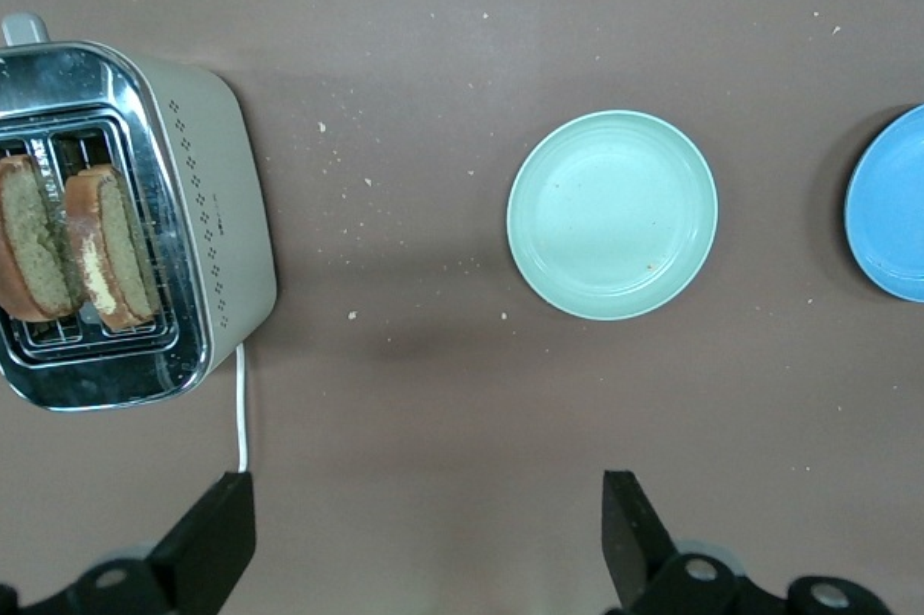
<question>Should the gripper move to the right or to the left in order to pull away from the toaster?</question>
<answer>right</answer>
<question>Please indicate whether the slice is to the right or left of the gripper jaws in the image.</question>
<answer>left</answer>
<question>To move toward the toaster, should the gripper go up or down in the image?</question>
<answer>up</answer>
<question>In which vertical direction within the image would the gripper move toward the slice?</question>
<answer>up</answer>
